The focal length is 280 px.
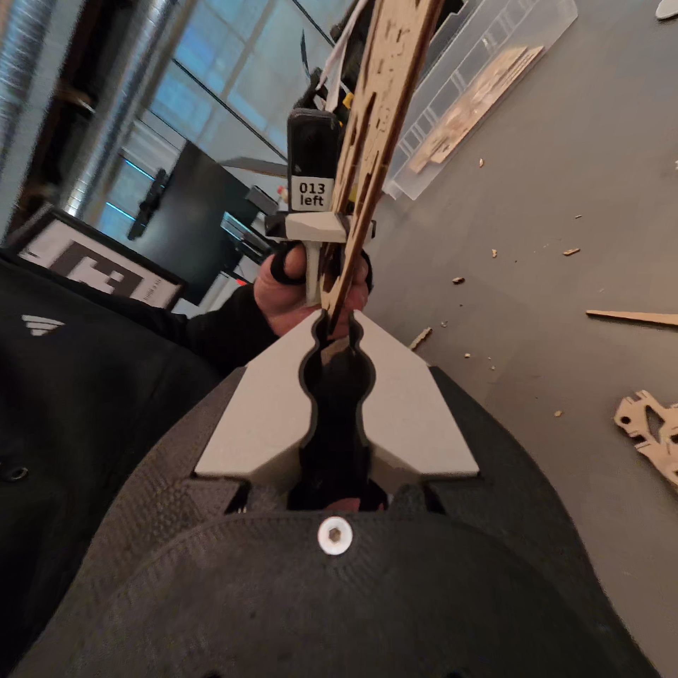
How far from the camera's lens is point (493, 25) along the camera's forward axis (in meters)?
0.341

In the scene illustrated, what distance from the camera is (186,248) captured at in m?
3.395

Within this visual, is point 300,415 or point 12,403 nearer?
point 300,415

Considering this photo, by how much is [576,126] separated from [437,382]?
31.6 cm

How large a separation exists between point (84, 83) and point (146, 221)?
1651 millimetres

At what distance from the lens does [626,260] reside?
0.164 meters

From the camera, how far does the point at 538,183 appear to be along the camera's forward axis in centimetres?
25.5

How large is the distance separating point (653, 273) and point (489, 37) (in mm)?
387

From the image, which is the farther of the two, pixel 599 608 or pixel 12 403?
pixel 12 403

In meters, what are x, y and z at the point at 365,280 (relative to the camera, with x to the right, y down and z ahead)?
(0.023, -0.049, 0.241)

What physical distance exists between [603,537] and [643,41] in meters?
0.387

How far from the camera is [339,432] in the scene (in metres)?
0.280

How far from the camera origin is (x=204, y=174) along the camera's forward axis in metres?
3.142

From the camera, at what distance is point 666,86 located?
0.661 feet

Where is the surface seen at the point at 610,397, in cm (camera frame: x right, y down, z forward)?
(13.2, 2.9, 13.9)

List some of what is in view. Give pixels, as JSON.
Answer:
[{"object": "clear plastic tray", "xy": [477, 91]}]

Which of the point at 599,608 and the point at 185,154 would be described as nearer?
the point at 599,608

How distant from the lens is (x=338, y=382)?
34.3 centimetres
